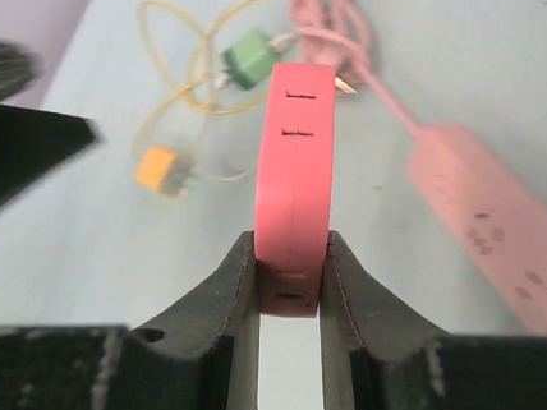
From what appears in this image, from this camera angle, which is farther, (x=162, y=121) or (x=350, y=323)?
(x=162, y=121)

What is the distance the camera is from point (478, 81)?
33.6cm

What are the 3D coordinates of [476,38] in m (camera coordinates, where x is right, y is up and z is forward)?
(0.146, 0.120, 0.349)

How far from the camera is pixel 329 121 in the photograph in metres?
0.126

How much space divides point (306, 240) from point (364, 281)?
0.073 ft

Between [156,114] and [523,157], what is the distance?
390mm

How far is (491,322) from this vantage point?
278 mm

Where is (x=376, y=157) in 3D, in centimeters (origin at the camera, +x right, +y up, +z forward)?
(7.6, 3.5, 36.4)

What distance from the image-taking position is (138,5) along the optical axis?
68.5cm

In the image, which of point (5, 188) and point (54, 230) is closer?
point (5, 188)

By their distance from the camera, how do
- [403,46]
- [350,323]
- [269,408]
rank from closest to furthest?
[350,323] < [269,408] < [403,46]

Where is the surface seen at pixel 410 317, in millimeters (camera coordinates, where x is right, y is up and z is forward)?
(23, -19, 84)

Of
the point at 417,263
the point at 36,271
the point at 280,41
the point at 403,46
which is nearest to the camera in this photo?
the point at 417,263

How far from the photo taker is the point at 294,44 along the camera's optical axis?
1.510 feet

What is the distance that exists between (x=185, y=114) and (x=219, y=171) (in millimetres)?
100

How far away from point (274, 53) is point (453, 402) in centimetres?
45.0

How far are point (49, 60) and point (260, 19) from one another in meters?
0.431

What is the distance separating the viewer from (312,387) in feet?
1.082

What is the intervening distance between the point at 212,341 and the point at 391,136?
1.027 feet

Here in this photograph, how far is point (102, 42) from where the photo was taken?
70.7cm

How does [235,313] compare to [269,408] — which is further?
[269,408]

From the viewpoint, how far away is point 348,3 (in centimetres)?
41.2

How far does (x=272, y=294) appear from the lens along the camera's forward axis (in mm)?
131
